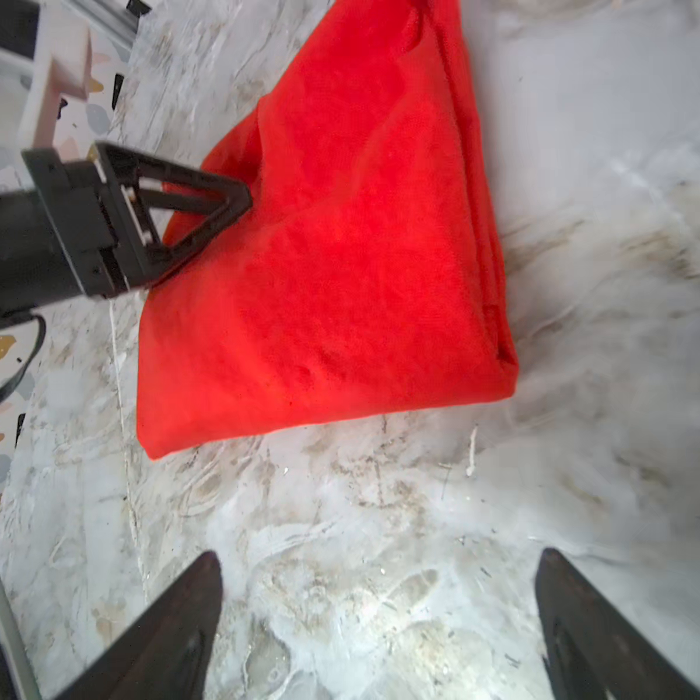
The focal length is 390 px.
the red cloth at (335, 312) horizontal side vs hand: left
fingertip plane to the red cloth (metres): 0.102
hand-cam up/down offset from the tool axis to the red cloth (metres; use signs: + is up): 0.021
